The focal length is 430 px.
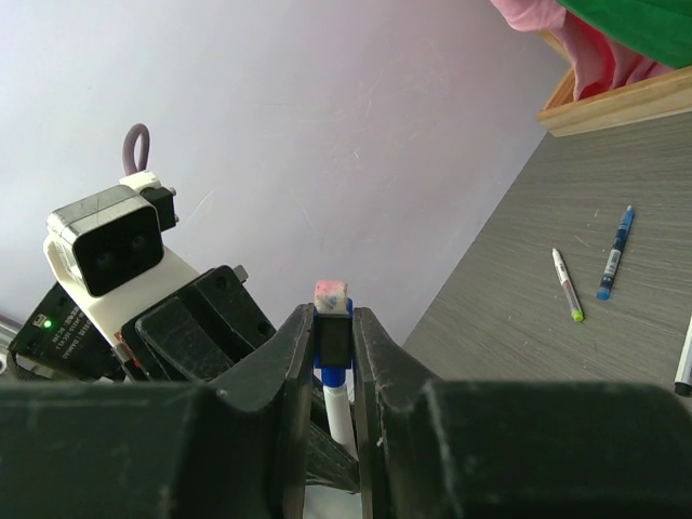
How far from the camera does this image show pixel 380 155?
760mm

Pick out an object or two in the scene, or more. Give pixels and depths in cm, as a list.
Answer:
- white barrel (340, 416): 16.3 cm

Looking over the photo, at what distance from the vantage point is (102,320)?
20.8cm

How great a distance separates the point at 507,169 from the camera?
793mm

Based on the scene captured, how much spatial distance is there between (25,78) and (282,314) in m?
0.561

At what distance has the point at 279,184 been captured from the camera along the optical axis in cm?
74.7

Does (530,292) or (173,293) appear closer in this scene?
(173,293)

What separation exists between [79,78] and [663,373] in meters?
0.851

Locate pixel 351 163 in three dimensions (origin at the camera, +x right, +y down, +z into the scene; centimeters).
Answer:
(2.1, -17.9, 75.7)

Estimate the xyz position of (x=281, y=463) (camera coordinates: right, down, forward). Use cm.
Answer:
(-0.9, 2.9, 6.2)

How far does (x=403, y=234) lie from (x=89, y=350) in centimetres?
61.1

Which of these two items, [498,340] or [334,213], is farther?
[334,213]

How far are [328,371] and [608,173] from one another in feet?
1.813

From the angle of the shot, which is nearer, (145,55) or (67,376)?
(67,376)

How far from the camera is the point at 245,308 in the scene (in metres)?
0.217

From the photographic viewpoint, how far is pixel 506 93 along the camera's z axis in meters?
0.769

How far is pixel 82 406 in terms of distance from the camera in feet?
0.109

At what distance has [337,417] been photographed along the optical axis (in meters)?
0.164
